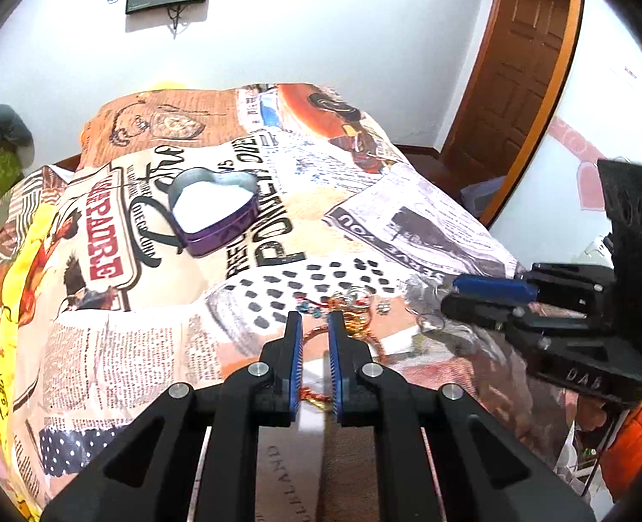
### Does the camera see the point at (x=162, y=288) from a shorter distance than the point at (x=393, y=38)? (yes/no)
yes

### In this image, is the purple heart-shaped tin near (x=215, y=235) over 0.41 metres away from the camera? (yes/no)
no

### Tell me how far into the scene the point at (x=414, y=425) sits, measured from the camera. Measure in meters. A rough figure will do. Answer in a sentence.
The point at (x=414, y=425) has a depth from the camera of 0.06 metres.

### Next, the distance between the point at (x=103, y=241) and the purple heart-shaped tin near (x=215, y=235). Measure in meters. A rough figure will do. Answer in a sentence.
From the point at (x=103, y=241) to the purple heart-shaped tin near (x=215, y=235) it is 0.14 metres.

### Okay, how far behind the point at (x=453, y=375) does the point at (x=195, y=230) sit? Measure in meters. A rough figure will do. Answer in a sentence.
Compared with the point at (x=453, y=375), the point at (x=195, y=230) is farther from the lens by 0.10 metres.

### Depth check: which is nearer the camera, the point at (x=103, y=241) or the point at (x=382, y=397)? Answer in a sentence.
The nearer to the camera, of the point at (x=103, y=241) and the point at (x=382, y=397), is the point at (x=382, y=397).

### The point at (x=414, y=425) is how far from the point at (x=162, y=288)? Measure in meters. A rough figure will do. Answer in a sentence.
Measured in 3D, the distance from the point at (x=162, y=288) to the point at (x=414, y=425) is 0.23 metres.

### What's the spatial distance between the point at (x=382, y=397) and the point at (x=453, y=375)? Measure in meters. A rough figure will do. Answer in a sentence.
The vector from the point at (x=382, y=397) to the point at (x=453, y=375) has a length of 0.10 metres.

